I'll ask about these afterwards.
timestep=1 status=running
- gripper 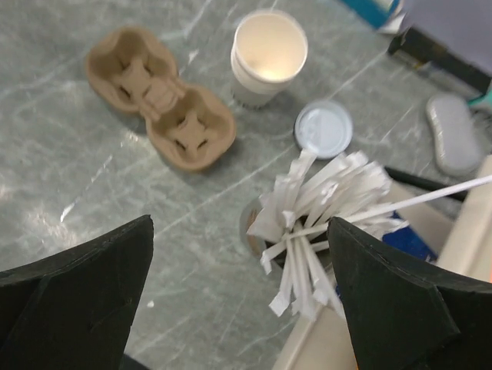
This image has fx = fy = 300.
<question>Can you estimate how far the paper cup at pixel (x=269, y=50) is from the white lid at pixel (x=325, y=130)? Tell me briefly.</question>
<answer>Around 6.5 inches, point to point.</answer>
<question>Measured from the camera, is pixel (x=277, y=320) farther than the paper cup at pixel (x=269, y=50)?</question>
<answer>yes</answer>
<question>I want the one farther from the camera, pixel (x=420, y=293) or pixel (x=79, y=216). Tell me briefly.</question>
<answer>Probably pixel (x=79, y=216).</answer>
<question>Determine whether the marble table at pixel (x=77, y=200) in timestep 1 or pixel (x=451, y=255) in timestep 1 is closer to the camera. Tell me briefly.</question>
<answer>That would be pixel (x=451, y=255) in timestep 1.</answer>
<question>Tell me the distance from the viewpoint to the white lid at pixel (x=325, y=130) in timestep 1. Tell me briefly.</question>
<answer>That's 19.3 inches.</answer>
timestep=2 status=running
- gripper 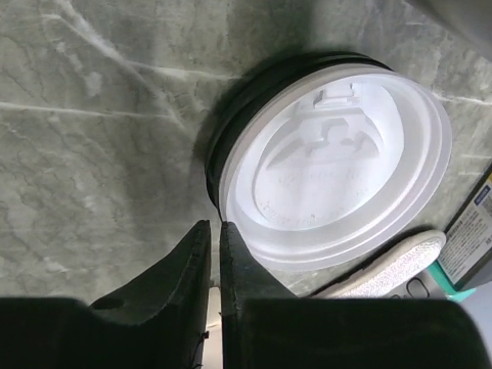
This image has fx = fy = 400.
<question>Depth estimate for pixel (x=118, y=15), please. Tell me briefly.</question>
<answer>Close to 4.5 inches.</answer>
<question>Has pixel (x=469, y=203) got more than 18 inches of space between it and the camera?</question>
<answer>no</answer>
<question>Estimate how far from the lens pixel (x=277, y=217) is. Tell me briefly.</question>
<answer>It's roughly 7.8 inches from the lens.</answer>
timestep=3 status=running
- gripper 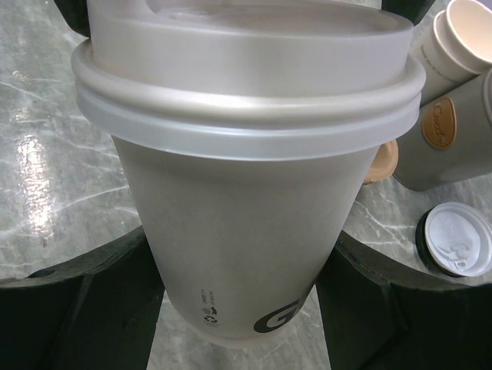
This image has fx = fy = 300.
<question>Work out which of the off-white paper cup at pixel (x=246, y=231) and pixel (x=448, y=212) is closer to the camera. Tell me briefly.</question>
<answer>That's the off-white paper cup at pixel (x=246, y=231).</answer>
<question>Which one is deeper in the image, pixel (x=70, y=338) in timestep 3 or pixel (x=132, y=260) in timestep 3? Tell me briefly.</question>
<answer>Pixel (x=132, y=260) in timestep 3.</answer>
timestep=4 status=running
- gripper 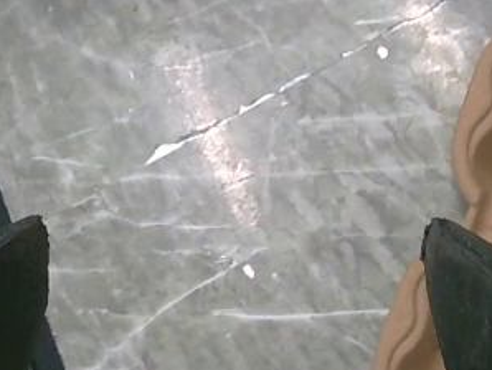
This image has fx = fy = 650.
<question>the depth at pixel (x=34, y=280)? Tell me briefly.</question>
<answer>About 5.5 inches from the camera.</answer>
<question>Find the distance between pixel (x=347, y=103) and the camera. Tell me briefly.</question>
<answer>Its depth is about 14.1 inches.</answer>
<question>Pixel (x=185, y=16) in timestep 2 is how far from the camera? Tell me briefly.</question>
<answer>4.9 inches, roughly.</answer>
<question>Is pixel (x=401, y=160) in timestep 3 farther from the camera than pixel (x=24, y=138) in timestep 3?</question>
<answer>yes</answer>
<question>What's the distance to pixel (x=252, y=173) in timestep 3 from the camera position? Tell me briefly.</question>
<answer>Approximately 2.2 inches.</answer>
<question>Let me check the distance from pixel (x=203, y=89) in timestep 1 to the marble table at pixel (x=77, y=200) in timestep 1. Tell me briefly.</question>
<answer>About 9.4 inches.</answer>
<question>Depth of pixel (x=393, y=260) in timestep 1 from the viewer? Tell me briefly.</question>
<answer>It's 3.5 inches away.</answer>
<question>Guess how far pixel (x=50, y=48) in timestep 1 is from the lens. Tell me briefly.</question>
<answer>About 17.5 inches from the camera.</answer>
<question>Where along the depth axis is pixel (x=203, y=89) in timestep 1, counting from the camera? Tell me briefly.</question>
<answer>Roughly 16.2 inches from the viewpoint.</answer>
